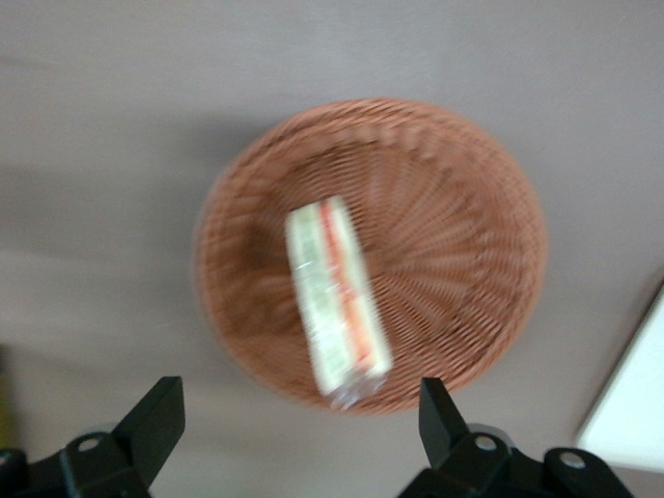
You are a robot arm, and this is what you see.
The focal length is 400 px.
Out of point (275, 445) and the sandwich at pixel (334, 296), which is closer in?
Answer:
sandwich at pixel (334, 296)
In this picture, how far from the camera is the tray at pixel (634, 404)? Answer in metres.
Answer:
0.467
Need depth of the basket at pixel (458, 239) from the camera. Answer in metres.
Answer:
0.373
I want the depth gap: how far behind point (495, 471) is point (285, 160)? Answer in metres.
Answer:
0.231
